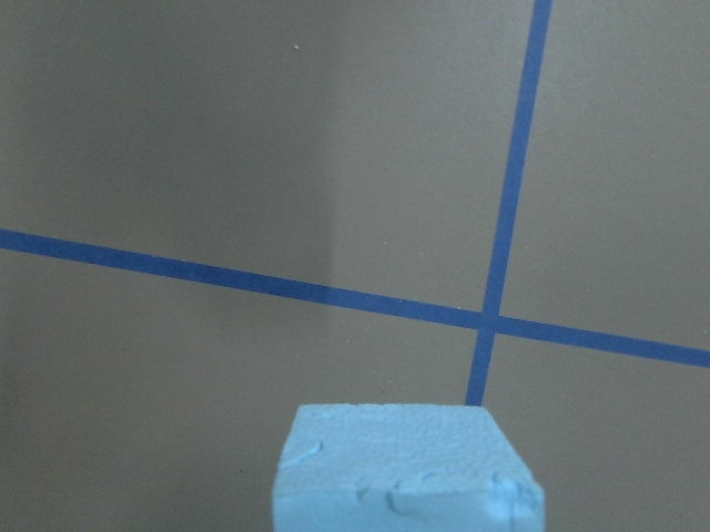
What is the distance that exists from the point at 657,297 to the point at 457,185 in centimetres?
13.2

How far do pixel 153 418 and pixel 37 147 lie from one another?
153mm

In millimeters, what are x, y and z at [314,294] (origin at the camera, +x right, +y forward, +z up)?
(-22, 279, -14)

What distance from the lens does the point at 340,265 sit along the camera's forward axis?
27.9cm

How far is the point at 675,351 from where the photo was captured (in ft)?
0.969

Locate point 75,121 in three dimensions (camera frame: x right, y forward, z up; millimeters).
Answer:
(-144, 266, 76)

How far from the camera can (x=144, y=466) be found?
0.901 feet

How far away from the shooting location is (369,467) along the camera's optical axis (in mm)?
99

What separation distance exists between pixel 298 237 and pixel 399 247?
0.181ft

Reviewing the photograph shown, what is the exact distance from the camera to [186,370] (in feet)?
0.902

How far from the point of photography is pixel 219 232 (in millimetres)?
273

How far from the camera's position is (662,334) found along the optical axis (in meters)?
0.294

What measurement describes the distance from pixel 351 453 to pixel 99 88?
24.6 centimetres

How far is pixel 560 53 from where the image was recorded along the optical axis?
11.15 inches

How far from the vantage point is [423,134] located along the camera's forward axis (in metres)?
0.280

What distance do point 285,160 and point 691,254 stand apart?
23.5 centimetres

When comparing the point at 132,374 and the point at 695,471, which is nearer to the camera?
the point at 132,374

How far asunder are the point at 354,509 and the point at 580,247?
0.794ft

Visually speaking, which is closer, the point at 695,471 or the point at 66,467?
the point at 66,467

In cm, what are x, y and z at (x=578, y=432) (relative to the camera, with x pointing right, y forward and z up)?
(12.7, 29.3, -9.4)
